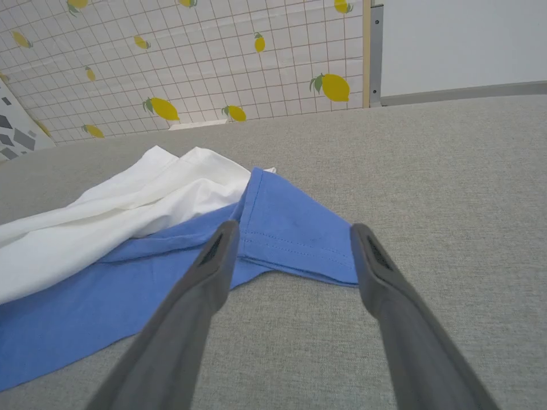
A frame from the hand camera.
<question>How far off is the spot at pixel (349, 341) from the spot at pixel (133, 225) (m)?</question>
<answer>0.189 m</answer>
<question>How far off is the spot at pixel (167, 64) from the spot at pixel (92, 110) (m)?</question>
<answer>0.386 m</answer>
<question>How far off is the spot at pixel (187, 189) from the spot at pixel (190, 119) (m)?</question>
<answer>0.841 m</answer>
